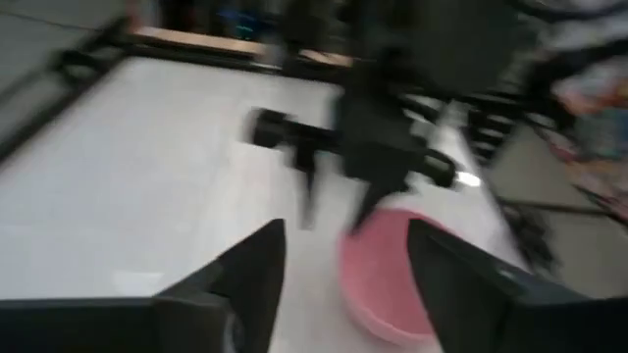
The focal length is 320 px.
**Question:** Please report the distance between the lens and point (570,162). Report lengths in m. Answer in JSON.
**Answer:** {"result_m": 2.175}

**Question:** Which one is closer up, point (489,144) or point (380,294)? Answer in JSON.
**Answer:** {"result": "point (380,294)"}

**Question:** which of point (436,323) and point (389,102) does the camera see from farther away
Answer in JSON.
**Answer:** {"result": "point (389,102)"}

**Question:** Where along the depth axis is point (444,76), counting from the camera, in m? Answer in JSON.
**Answer:** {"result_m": 0.194}

**Question:** What's the camera depth reading for point (592,81), in m? Answer in JSON.
**Answer:** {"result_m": 2.160}

**Question:** What is the direct line distance between point (444,76) and point (389,102), in m? Answer in JSON.
**Answer:** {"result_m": 0.052}

